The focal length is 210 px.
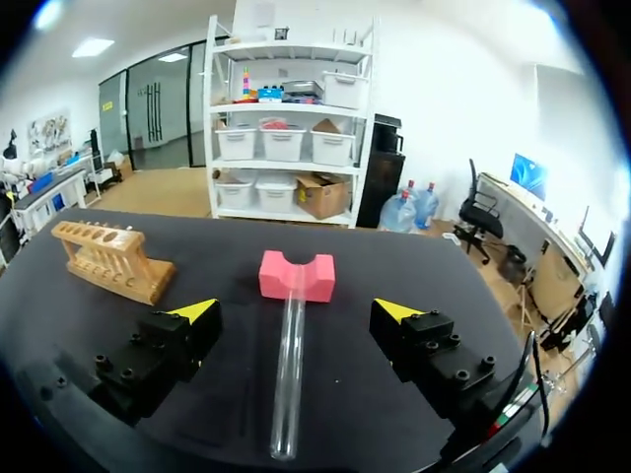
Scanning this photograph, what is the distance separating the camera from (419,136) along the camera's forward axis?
5.539 ft

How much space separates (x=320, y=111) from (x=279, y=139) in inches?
13.06

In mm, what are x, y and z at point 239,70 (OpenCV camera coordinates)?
(-559, -1409, 1398)

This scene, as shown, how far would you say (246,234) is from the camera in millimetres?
337

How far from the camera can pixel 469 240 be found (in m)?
1.530

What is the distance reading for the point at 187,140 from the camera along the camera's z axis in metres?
2.932

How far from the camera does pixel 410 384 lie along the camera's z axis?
14.0 centimetres

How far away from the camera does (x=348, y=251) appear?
1.050 feet

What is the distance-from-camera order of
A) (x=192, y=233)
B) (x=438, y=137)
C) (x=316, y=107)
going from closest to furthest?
(x=192, y=233), (x=316, y=107), (x=438, y=137)

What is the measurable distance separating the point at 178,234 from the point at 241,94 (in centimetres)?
174.9

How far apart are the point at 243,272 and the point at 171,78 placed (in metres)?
3.910

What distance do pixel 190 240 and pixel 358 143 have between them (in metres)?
1.726

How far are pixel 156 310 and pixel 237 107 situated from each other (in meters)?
1.390

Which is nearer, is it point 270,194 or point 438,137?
point 270,194

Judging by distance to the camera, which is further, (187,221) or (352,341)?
(187,221)

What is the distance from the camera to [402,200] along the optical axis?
1427 millimetres

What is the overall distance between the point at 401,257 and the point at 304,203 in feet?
4.465

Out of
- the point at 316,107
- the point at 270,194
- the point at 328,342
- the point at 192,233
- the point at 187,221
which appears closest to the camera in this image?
the point at 328,342

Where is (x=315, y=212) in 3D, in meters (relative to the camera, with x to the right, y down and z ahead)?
(0.105, -0.123, 1.576)

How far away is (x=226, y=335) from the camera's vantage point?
0.182 m

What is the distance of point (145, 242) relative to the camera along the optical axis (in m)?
0.287

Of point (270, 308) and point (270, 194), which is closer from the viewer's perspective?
point (270, 308)

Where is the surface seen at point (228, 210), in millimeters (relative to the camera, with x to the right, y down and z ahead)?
(-599, -148, 1621)
